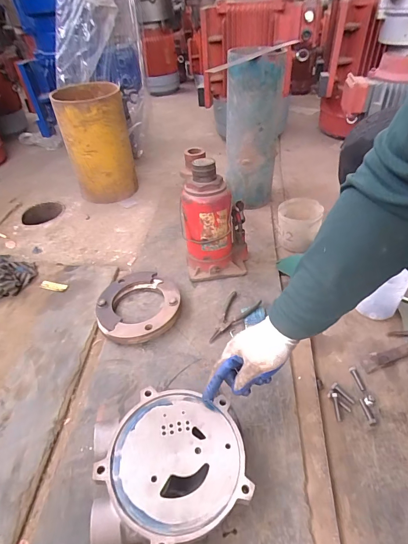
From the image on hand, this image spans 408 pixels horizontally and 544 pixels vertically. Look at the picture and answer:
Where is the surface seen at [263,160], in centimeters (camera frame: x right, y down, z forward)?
(18.1, -33.7, 97.5)

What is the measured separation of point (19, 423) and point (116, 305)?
0.299 metres

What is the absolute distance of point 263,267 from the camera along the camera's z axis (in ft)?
2.795

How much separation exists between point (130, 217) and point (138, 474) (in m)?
0.806

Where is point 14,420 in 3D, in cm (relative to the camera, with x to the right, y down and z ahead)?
(-34.6, 27.0, 59.0)

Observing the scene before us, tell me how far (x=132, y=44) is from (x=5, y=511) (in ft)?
4.429

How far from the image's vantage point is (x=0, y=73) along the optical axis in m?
1.491

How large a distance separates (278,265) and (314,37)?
103.1 cm

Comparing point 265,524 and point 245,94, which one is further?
point 245,94

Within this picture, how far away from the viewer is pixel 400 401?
586 mm

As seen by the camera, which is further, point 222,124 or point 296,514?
point 222,124

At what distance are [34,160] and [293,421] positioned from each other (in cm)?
151.8

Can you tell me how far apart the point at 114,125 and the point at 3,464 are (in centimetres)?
93.2

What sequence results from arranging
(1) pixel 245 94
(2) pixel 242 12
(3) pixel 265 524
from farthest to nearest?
(2) pixel 242 12
(1) pixel 245 94
(3) pixel 265 524

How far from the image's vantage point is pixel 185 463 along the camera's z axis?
46.2 centimetres

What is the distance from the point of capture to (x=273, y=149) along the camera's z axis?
3.173 ft

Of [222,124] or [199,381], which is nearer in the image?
[199,381]

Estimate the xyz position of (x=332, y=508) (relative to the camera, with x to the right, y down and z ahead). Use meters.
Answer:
(0.186, 0.342, 0.468)

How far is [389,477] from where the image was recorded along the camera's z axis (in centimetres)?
49.8

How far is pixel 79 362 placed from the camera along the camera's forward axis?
26.37 inches

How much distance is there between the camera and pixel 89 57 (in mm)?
1096

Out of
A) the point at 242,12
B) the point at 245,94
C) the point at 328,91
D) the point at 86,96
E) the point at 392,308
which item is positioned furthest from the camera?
the point at 328,91

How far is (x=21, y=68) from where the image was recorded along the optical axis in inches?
44.55
